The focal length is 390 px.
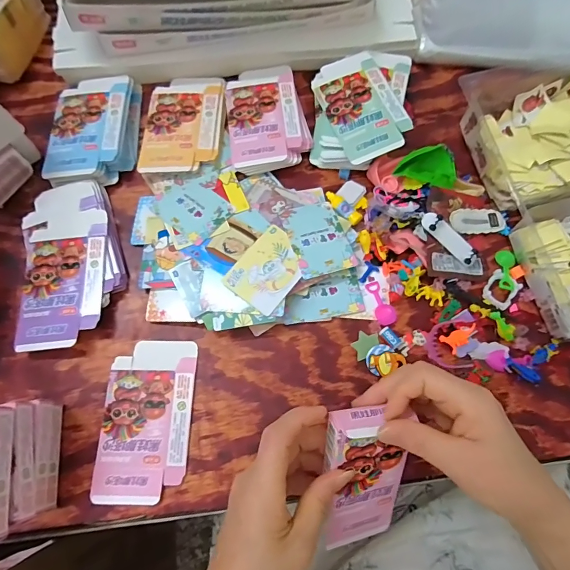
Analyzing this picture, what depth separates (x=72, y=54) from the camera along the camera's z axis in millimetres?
488

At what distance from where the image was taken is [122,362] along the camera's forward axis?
1.284 feet

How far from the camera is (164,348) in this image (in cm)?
39.7

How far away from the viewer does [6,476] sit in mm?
293

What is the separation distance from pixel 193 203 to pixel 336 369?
24.0 centimetres

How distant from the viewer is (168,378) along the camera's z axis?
0.38 meters

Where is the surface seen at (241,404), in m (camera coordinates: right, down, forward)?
(-0.043, 0.118, 0.379)

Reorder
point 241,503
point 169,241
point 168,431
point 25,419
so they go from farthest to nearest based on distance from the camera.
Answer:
1. point 169,241
2. point 168,431
3. point 25,419
4. point 241,503

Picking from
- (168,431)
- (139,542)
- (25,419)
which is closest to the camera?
(25,419)

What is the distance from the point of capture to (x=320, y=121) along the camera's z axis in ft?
1.52

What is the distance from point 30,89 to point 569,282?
2.227 ft

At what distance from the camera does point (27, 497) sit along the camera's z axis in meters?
0.31

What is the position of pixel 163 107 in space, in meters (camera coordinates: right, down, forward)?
(-0.148, -0.216, 0.481)

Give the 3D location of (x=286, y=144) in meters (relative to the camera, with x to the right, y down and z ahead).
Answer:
(0.002, -0.161, 0.448)

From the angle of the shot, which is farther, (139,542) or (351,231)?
(139,542)

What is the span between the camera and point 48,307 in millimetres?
397

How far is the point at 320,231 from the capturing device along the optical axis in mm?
418

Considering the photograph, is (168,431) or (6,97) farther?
(6,97)

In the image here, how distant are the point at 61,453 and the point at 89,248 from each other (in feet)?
0.67

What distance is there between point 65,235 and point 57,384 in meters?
0.15

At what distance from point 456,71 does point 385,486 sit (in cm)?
50.5

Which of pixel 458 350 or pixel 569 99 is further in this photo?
pixel 569 99

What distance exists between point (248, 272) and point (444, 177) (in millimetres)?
230
